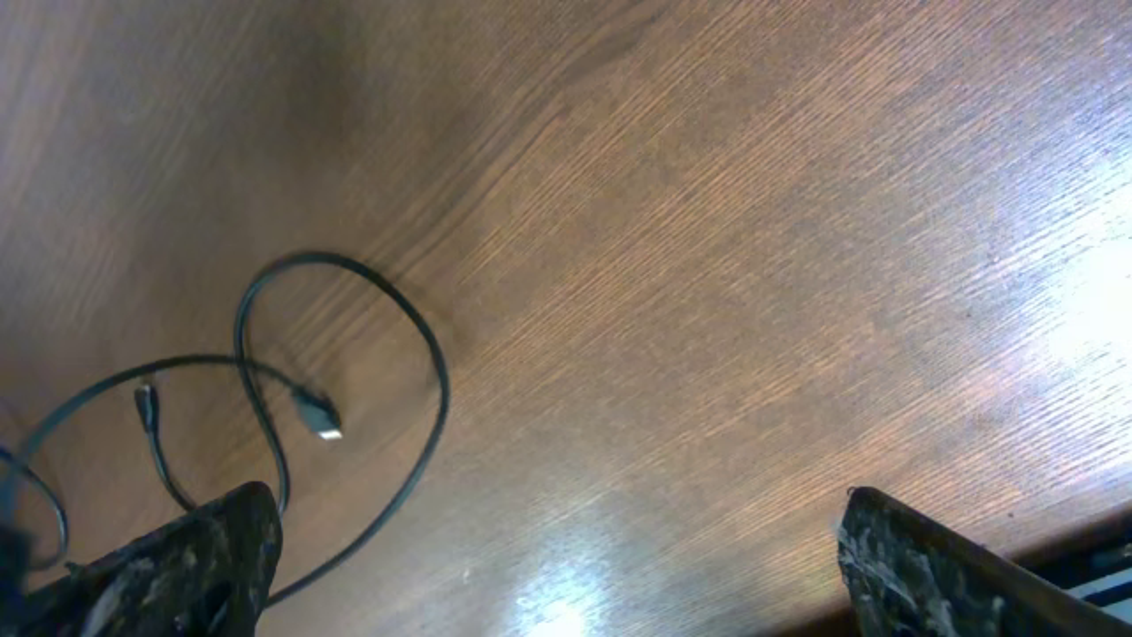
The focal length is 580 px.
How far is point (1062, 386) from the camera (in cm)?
25.4
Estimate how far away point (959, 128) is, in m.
0.240
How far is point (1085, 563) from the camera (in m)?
0.268
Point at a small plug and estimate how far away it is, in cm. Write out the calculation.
Position in the image: (321, 418)
Edges: (303, 388), (334, 440)
Span in the image = √((334 - 303)² + (440 - 388)²) = 61 px
True span ≈ 4.3 cm
Distance = focal length × true span / span in the image = 580 × 4.3 / 61 = 40.9 cm
